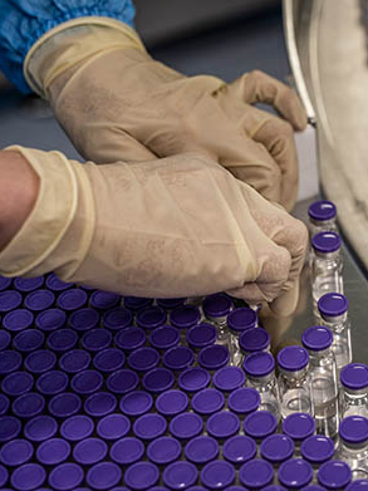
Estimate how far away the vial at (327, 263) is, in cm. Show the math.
Opposite edges: (332, 231), (315, 305)
Actual span ≈ 4.1 cm
Span in the image = √((332 − 315)² + (305 − 231)²) = 76 px
Focal length ≈ 1230 px
Distance from the camera = focal length × actual span / span in the image = 1230 × 4.1 / 76 = 66.4 cm
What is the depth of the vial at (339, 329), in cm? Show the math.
Opposite edges: (331, 291), (338, 369)
Actual span ≈ 3.9 cm
Span in the image = √((338 − 331)² + (369 − 291)²) = 78 px
Distance from the camera = focal length × actual span / span in the image = 1230 × 3.9 / 78 = 61.5 cm
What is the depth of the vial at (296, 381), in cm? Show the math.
Opposite edges: (292, 345), (296, 413)
Actual span ≈ 3.3 cm
Span in the image = √((296 − 292)² + (413 − 345)²) = 68 px
Distance from the camera = focal length × actual span / span in the image = 1230 × 3.3 / 68 = 59.7 cm
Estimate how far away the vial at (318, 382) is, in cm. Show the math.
Opposite edges: (316, 325), (329, 438)
Actual span ≈ 5.4 cm
Span in the image = √((329 − 316)² + (438 − 325)²) = 114 px
Distance from the camera = focal length × actual span / span in the image = 1230 × 5.4 / 114 = 58.3 cm
